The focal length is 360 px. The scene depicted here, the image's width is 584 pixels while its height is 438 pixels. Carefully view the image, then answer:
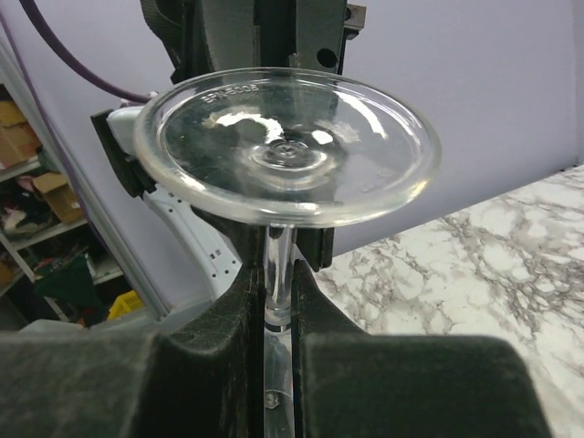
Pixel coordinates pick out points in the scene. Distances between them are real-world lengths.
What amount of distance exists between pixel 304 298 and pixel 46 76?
29.22 inches

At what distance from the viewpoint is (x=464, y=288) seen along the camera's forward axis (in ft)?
1.898

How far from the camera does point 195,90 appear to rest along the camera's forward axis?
0.317 ft

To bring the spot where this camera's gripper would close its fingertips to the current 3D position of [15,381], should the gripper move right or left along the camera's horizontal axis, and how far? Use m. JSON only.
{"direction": "left", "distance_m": 0.019}

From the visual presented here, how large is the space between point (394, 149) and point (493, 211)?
2.509ft

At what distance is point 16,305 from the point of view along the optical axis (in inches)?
92.01

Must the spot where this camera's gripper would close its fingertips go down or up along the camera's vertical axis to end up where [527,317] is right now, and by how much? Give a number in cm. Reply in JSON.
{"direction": "down", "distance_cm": 11.3}

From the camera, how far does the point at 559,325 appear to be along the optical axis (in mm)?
462

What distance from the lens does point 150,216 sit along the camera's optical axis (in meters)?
0.758

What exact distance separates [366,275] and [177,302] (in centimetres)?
45.4

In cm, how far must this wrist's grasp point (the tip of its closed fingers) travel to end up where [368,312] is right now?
49.7

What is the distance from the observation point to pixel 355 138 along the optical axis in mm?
91

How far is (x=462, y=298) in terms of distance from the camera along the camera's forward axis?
0.562 metres

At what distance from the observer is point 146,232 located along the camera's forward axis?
30.32 inches

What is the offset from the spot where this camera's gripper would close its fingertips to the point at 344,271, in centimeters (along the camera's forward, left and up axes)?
(59.1, -10.8, -8.3)

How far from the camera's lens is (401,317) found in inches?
22.59

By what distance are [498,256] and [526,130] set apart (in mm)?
364

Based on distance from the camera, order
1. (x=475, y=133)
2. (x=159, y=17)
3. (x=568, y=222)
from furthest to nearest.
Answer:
(x=475, y=133)
(x=568, y=222)
(x=159, y=17)

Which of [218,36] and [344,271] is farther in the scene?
[344,271]

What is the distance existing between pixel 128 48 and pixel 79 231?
208.5 cm

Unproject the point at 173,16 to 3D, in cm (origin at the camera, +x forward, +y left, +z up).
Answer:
(20.9, 7.2, 12.1)

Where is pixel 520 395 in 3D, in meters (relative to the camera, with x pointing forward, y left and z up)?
(0.030, -0.019, -0.015)

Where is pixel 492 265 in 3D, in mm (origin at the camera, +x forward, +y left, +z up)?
(603, -335, -75)

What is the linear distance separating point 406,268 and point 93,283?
2265 mm

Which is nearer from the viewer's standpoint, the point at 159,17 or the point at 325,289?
the point at 159,17

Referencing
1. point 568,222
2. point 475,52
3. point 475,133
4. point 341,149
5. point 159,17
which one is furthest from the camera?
point 475,133

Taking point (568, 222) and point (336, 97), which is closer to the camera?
point (336, 97)
